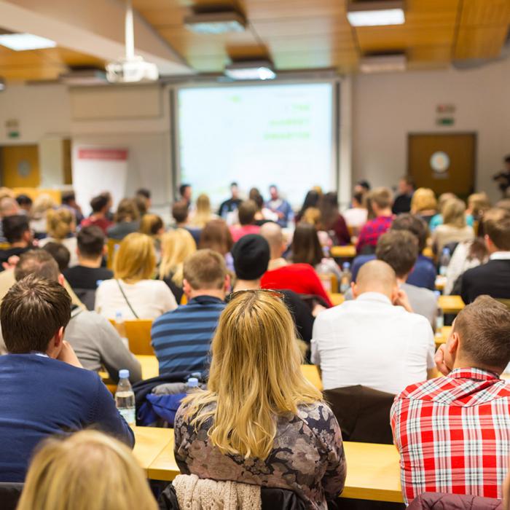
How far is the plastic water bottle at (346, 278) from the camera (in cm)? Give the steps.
Edges: (348, 261), (344, 295)
Real span ≈ 32.2 cm
Span in pixels = √((348 - 344)² + (295 - 261)²) = 34 px
Focal length ≈ 640 px
Depth = focal length · real span / span in pixels = 640 · 32.2 / 34 = 606.1 cm
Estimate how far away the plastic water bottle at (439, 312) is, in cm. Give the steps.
Edges: (438, 291), (438, 332)
Real span ≈ 27.1 cm
Span in pixels = 332 - 291 = 41 px
Depth = focal length · real span / span in pixels = 640 · 27.1 / 41 = 423.0 cm
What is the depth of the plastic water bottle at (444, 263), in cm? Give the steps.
Edges: (448, 247), (439, 274)
Real span ≈ 27.9 cm
Span in pixels = √((448 - 439)² + (274 - 247)²) = 28 px
Depth = focal length · real span / span in pixels = 640 · 27.9 / 28 = 637.7 cm
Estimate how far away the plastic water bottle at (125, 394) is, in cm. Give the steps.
Edges: (125, 369), (130, 426)
Real span ≈ 25.6 cm
Span in pixels = √((130 - 125)² + (426 - 369)²) = 57 px
Depth = focal length · real span / span in pixels = 640 · 25.6 / 57 = 287.4 cm
